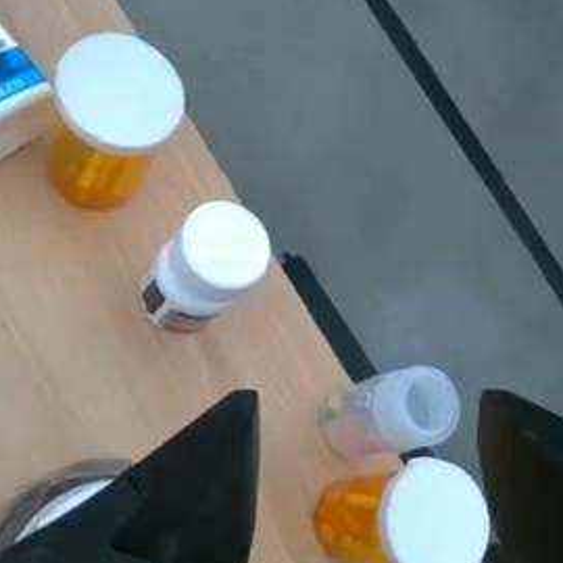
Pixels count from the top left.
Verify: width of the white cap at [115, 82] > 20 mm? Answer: Yes.
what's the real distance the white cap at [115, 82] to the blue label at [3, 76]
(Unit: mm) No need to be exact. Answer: 51 mm.
